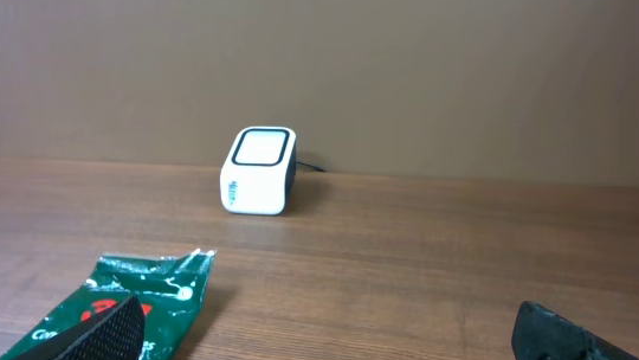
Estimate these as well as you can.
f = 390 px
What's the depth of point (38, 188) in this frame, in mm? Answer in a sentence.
Looking through the camera, point (38, 188) is about 630 millimeters away.
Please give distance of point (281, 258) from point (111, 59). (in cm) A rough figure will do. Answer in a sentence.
Measured point to point, point (281, 258) and point (111, 59) are 47 centimeters apart.
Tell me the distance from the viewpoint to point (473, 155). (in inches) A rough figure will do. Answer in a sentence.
The z-distance from the camera to point (473, 155) is 23 inches.
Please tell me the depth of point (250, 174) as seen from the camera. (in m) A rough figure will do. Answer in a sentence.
Seen from the camera, point (250, 174) lies at a depth of 0.51 meters.
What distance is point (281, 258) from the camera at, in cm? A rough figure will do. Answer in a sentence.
Seen from the camera, point (281, 258) lies at a depth of 44 centimeters.
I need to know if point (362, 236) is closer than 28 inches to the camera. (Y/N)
Y
